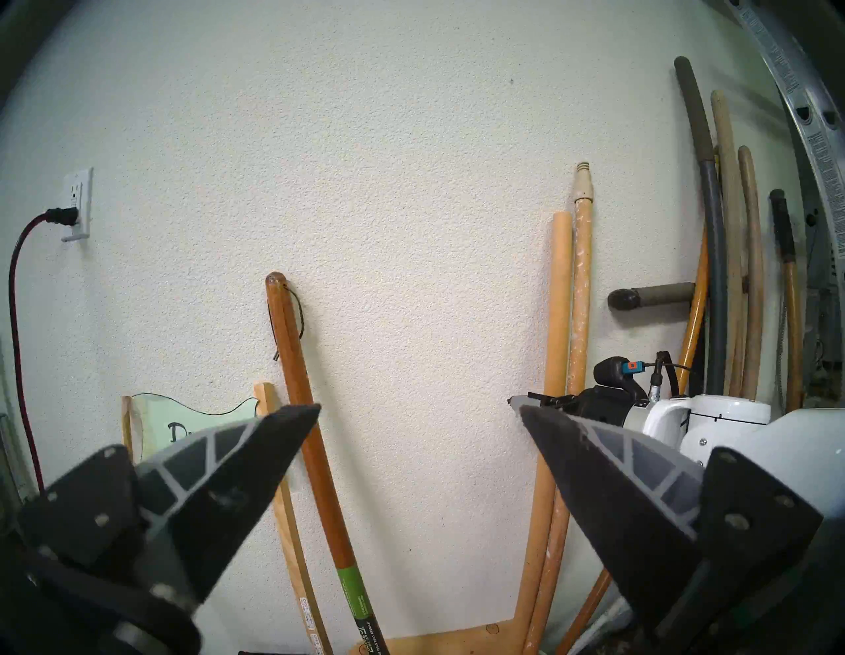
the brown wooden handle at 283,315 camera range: 0.426 m.
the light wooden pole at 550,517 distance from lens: 0.511 m.
